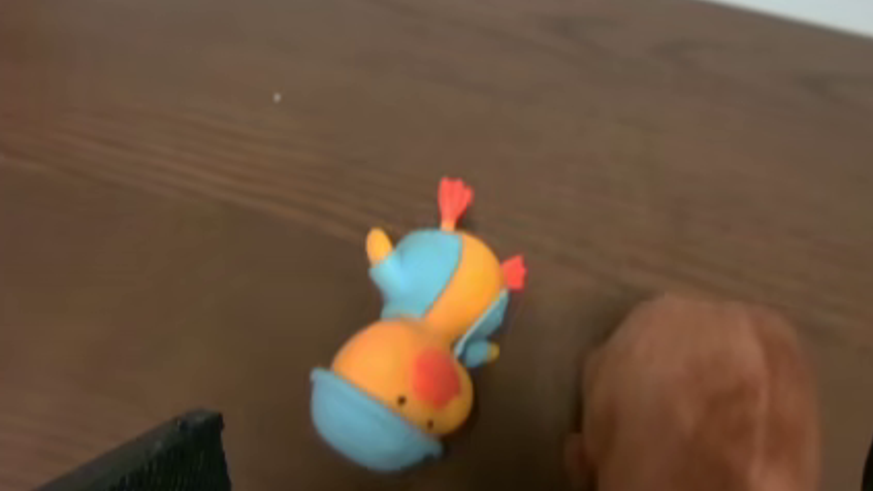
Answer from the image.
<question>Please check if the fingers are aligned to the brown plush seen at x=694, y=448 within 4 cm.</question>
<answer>No</answer>
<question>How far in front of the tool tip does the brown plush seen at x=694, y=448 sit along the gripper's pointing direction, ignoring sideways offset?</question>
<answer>Approx. 3.0 in</answer>
